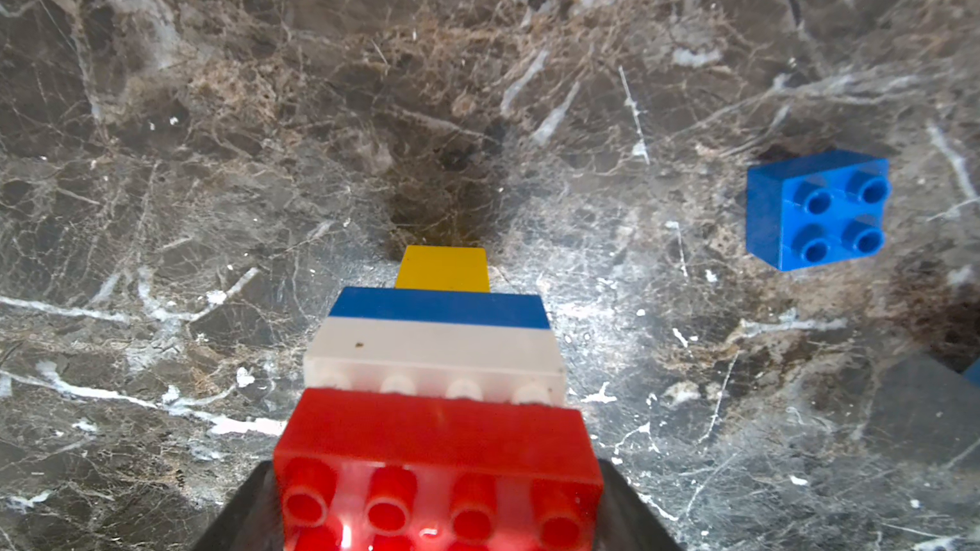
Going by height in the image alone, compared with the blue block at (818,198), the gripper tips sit lower.
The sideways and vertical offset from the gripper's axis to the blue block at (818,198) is 12.6 cm to the right and 3.7 cm up.
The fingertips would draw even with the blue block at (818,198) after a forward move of 6.9 cm.
